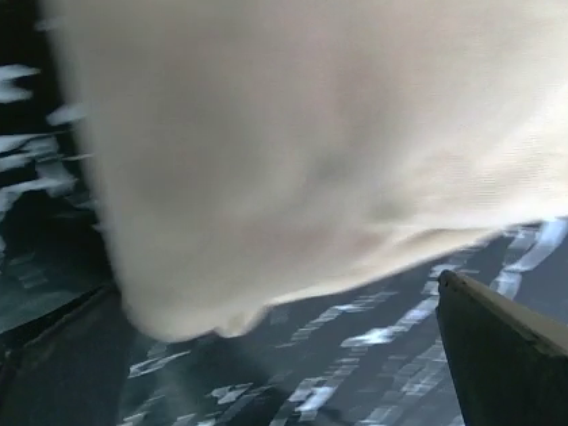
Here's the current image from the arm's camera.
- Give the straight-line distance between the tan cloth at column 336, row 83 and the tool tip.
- about 2.2 inches
